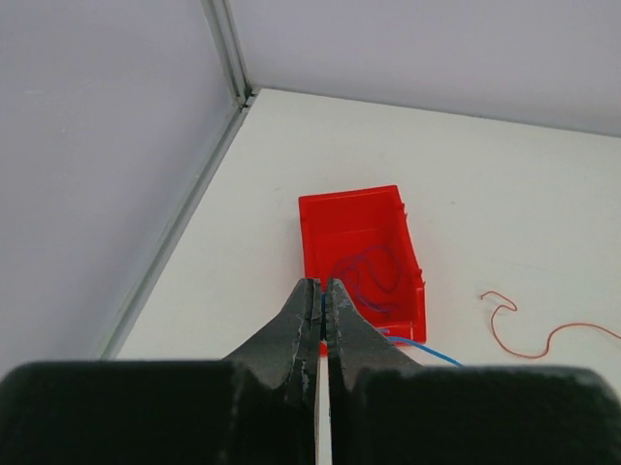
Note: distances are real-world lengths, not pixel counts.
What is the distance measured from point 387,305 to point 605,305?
0.253 m

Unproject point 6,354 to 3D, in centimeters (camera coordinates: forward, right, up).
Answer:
(43.0, -30.5, -12.2)

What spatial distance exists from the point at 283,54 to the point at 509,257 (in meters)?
0.476

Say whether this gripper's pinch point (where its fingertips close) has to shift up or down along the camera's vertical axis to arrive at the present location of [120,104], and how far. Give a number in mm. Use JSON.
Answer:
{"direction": "up", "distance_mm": 174}

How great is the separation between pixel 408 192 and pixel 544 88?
0.261 meters

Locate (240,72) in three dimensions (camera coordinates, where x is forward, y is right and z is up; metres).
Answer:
(0.746, -0.123, 0.282)

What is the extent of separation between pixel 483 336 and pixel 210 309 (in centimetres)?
32.6

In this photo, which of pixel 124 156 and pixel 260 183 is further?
pixel 260 183

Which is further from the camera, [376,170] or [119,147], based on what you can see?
[376,170]

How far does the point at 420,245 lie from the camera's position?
0.540 meters

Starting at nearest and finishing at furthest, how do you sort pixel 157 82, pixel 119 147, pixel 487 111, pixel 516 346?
1. pixel 516 346
2. pixel 119 147
3. pixel 157 82
4. pixel 487 111

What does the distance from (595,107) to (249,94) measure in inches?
22.37

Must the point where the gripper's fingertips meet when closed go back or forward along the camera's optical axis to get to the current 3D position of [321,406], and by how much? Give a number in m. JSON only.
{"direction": "back", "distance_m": 0.048}

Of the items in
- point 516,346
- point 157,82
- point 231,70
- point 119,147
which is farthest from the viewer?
point 231,70

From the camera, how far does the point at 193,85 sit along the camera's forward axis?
656 millimetres

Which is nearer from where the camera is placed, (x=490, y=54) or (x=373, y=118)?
(x=490, y=54)

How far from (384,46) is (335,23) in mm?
81

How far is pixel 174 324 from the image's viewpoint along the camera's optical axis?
519 mm

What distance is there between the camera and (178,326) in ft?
1.694

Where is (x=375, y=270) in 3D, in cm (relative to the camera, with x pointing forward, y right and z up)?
(52.0, 8.0, -4.8)

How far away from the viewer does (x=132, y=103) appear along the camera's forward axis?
1.756ft

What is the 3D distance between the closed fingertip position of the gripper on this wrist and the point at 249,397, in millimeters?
112

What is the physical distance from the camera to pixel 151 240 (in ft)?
2.055

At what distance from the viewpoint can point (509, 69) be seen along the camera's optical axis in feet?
1.960

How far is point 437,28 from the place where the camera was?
58.5 centimetres

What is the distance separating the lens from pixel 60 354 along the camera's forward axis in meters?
0.499

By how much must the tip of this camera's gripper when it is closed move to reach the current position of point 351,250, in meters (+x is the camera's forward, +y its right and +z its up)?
(0.391, 0.048, -0.003)
